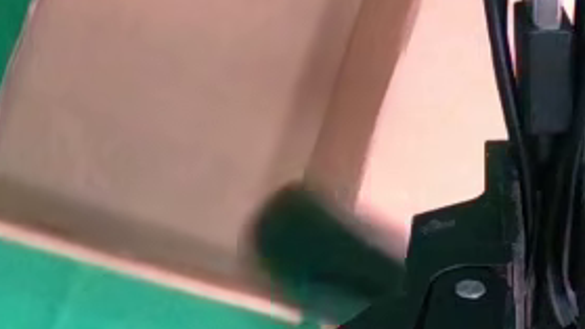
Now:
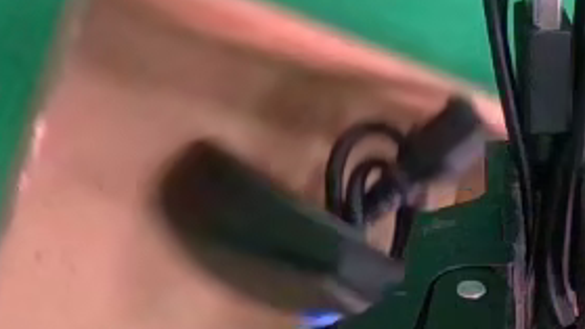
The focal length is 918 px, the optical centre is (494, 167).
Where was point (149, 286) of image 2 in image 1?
[163, 1]
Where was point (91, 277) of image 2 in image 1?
out of view
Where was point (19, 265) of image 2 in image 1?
out of view
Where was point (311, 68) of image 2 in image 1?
out of view
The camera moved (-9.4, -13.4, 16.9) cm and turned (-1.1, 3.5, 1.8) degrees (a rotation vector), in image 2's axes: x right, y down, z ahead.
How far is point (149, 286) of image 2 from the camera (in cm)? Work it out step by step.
In image 1: (163, 1)
Lens distortion: small
With the camera's turn undone = (163, 1) rotated by (1.1, -3.5, -1.8) degrees = (91, -10)
Parallax in y = -10 - 286 = -296 px
Pixels from centre = -10 - 167 = -177 px
Depth = (focal length * move down - pixels from centre * move ahead) / parallax = (918 * (-13.4) - (-177) * 16.9) / (-296) = (-12301.2 - (-2991.3)) / (-296) = -9309.9 / (-296) = 31.5 cm
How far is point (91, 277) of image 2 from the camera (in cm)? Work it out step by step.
In image 1: out of view, so can't triangulate
Estimated depth ~ 29.9 cm
